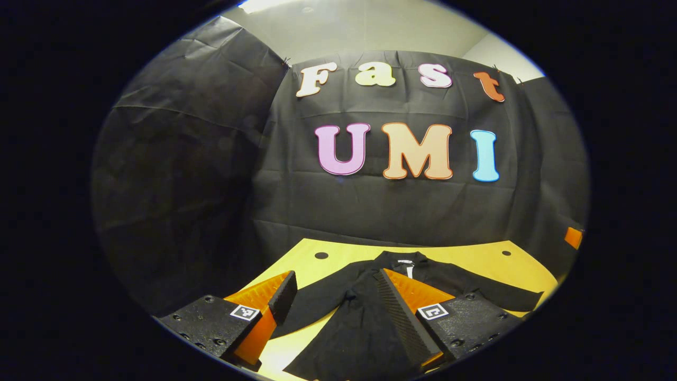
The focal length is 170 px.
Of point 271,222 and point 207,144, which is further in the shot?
point 271,222

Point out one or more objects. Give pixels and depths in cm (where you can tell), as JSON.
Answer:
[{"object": "black long-sleeved cloth garment", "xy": [365, 317], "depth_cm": 25.7}, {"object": "yellow wooden table", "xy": [476, 259]}]

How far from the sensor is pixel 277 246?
934mm

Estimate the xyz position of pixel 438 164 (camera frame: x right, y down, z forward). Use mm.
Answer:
(459, -146, 660)

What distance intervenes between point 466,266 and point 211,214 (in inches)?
39.67

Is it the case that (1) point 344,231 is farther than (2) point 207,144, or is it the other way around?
(1) point 344,231

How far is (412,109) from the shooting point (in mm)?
670

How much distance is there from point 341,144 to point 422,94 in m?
0.535

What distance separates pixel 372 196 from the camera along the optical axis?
0.792m

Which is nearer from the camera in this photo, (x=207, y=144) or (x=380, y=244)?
(x=207, y=144)

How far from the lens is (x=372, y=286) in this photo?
1.288ft

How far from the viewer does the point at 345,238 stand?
84.9 centimetres

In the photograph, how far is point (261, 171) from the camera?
91.4 cm

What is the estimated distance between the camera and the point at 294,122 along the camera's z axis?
911 mm

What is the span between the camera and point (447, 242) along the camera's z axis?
2.151 feet

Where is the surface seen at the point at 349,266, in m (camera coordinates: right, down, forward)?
(0.035, 0.271, 0.488)

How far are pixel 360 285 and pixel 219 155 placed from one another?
0.778m

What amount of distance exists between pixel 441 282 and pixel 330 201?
65.9 centimetres
